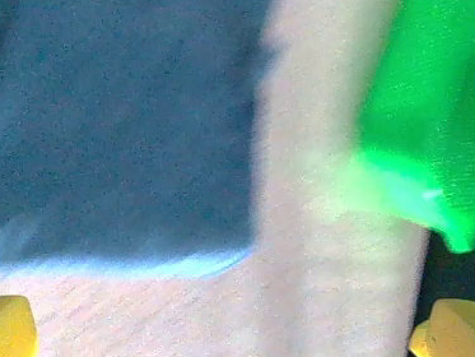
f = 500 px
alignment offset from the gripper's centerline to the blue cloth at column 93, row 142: Left: 74 mm, down: 49 mm.
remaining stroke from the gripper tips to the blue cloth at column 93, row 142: 169 mm.
